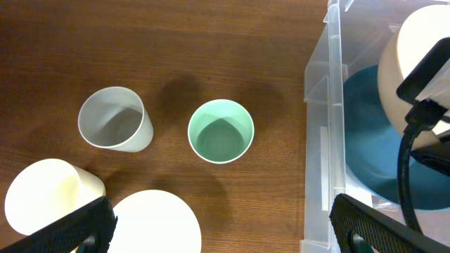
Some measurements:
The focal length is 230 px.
Which side of the green cup located at (x=221, y=129), right or left, should a spoon go if it must sit between the green cup located at (x=221, y=129) and the white cup located at (x=114, y=124) in the picture?
left

On which side should I place a label so it stays clear of the white cup located at (x=114, y=124), right or left?
right

